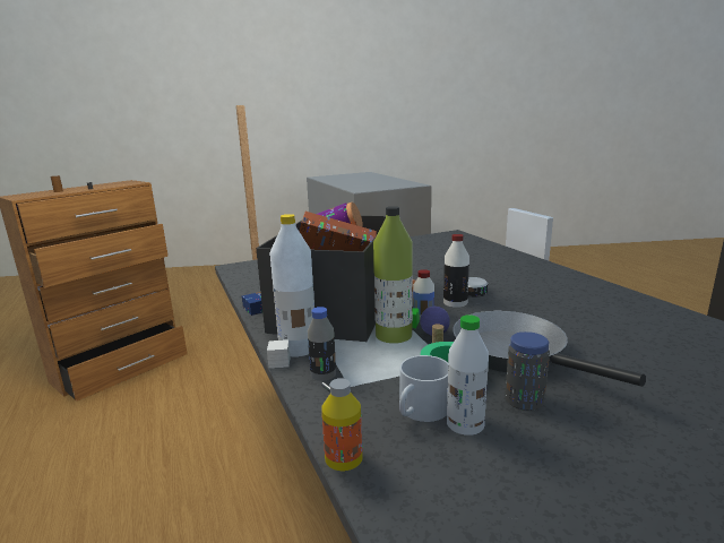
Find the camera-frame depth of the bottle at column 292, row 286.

about 1.01 metres

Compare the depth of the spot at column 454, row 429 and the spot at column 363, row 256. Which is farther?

the spot at column 363, row 256

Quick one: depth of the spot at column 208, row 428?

about 1.83 metres

